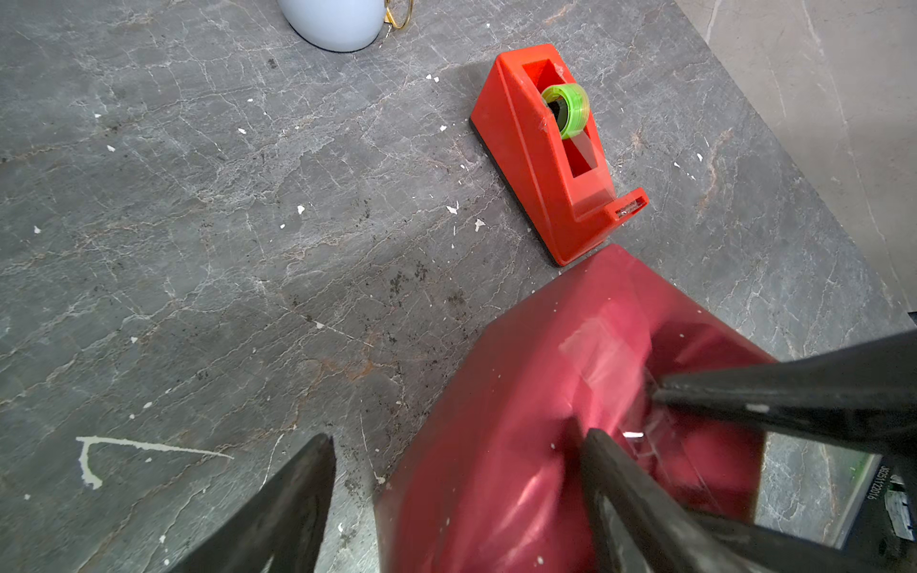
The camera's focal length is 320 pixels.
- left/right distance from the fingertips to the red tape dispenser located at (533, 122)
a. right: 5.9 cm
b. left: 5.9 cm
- a
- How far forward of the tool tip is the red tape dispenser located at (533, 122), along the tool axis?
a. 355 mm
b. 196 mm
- b
